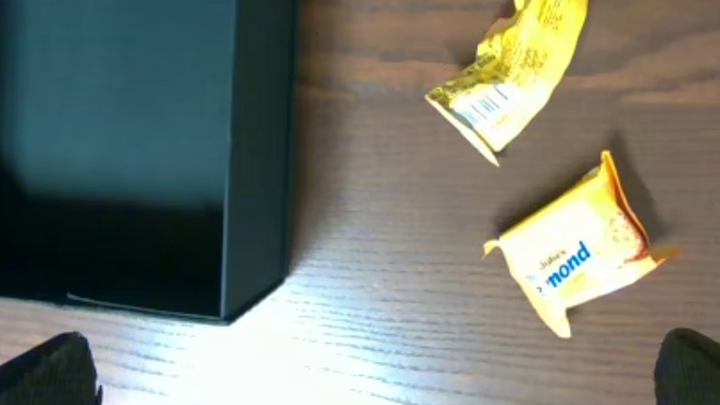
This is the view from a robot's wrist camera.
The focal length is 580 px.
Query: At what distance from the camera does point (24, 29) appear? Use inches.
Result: 13.4 in, roughly.
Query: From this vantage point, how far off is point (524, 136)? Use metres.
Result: That's 0.297 m.
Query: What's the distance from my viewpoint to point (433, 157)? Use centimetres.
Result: 30.7 cm or so.
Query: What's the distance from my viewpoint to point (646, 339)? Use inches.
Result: I'd say 11.7 in.
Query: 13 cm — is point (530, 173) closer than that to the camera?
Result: no
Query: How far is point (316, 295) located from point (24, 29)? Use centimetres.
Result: About 23.6 cm apart.
